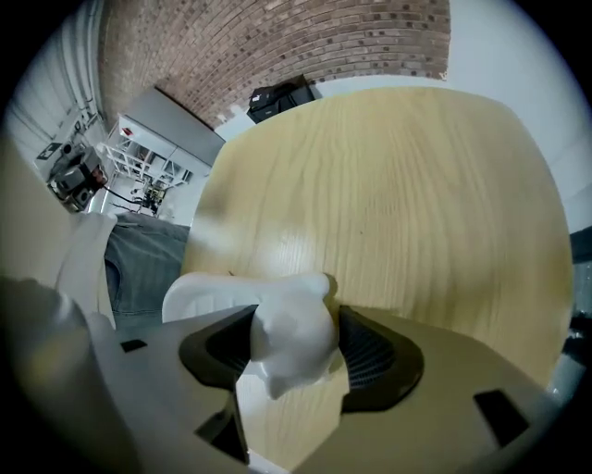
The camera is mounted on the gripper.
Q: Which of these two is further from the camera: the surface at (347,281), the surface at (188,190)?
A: The surface at (188,190)
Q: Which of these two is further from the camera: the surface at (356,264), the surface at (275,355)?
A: The surface at (356,264)
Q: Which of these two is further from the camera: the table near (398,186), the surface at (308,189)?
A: The surface at (308,189)
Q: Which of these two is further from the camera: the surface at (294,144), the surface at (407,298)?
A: The surface at (294,144)
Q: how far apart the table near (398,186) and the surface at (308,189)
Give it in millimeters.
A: Roughly 89 millimetres
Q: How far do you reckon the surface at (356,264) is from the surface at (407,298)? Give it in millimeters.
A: Roughly 49 millimetres
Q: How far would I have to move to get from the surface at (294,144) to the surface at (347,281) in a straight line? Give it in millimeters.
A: Roughly 182 millimetres
